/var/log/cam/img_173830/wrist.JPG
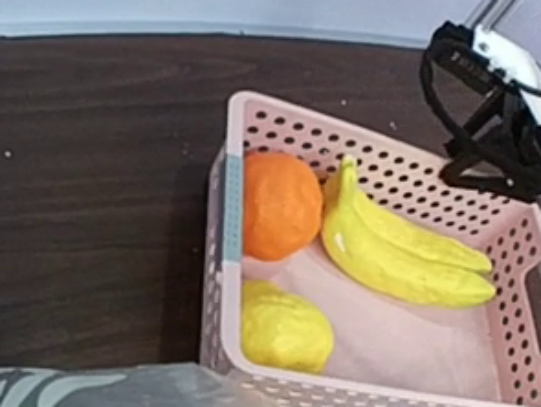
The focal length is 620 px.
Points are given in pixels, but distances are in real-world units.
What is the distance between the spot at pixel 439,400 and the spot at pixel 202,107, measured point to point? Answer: Roughly 31.3 cm in a straight line.
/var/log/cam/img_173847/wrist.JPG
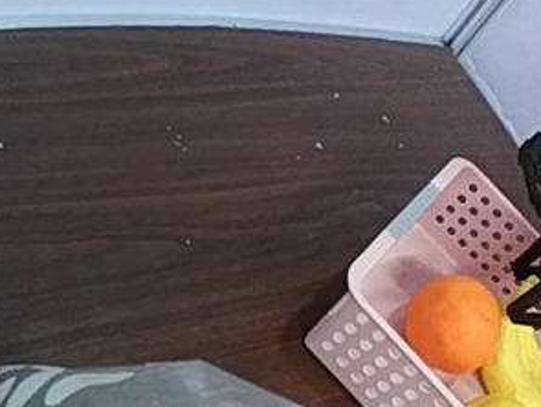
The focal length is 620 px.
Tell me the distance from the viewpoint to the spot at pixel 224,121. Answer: The camera is 53.1 cm from the spot at pixel 224,121.
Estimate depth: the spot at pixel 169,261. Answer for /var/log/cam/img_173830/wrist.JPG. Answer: Close to 42.4 cm.
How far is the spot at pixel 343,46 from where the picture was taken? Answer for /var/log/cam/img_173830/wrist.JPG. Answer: The camera is 69.6 cm from the spot at pixel 343,46.
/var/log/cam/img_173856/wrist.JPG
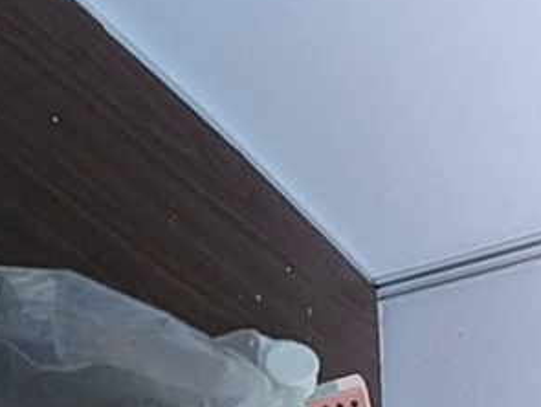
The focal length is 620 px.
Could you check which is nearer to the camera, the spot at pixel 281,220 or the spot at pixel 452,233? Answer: The spot at pixel 281,220, by the look of it.
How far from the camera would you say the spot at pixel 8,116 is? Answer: I'd say 40.6 cm.
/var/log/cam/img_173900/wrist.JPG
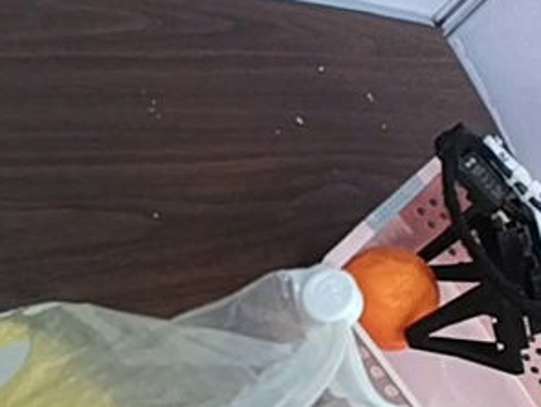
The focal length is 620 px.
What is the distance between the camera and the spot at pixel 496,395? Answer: That's 49.8 cm.
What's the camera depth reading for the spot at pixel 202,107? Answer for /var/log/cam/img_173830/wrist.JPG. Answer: Looks like 53.2 cm.
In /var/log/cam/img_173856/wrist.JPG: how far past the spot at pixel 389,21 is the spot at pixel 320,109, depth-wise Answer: Estimated 9.3 cm.
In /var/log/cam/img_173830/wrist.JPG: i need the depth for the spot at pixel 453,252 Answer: The camera is 49.2 cm from the spot at pixel 453,252.
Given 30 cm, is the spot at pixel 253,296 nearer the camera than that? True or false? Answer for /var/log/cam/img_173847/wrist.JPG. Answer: false
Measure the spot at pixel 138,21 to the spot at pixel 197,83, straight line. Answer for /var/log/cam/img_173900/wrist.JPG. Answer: Estimated: 7.7 cm.
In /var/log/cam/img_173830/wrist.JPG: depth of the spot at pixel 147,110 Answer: The depth is 50.4 cm.
